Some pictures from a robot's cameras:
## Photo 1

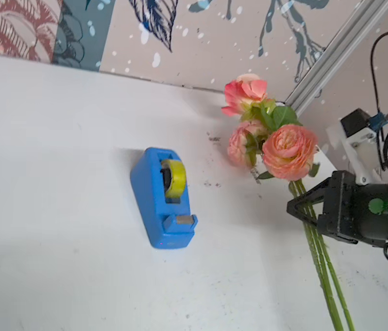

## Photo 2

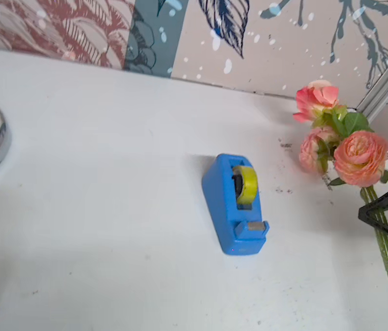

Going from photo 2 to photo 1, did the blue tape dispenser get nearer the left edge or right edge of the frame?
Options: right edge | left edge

left edge

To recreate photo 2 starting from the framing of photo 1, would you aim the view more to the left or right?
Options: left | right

left

